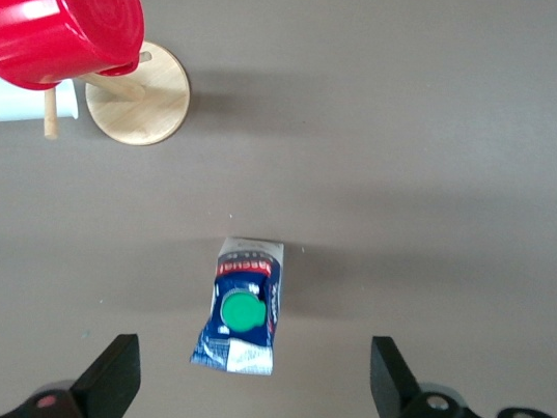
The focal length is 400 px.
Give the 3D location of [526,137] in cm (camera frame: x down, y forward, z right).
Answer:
(-9.1, 50.7, 31.6)

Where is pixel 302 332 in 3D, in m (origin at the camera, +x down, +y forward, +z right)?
(0.165, 0.539, 0.032)

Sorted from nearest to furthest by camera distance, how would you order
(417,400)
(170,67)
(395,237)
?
1. (417,400)
2. (170,67)
3. (395,237)

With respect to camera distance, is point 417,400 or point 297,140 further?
point 297,140

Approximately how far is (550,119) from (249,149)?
38.4cm

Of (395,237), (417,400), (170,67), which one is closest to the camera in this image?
(417,400)

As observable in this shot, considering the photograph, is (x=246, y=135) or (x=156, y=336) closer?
(x=246, y=135)

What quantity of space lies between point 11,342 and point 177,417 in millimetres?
245

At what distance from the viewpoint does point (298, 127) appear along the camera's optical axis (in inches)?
19.81

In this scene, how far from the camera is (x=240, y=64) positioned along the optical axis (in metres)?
0.493

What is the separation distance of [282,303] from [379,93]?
0.296 meters

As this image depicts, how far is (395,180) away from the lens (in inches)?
20.18

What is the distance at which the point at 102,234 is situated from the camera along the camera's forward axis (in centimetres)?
51.9

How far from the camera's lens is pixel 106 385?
0.122 meters

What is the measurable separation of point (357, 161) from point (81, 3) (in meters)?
0.366

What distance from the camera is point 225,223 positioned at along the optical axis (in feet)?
1.700

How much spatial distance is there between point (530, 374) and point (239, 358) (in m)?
0.450

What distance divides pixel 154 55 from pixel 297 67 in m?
0.173

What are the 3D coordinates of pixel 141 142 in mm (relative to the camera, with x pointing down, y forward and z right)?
(-82, 494, -168)

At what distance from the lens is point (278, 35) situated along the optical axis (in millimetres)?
489

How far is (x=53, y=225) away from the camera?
51.7 cm

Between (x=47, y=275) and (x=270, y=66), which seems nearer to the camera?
(x=270, y=66)

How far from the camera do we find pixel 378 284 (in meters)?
0.530
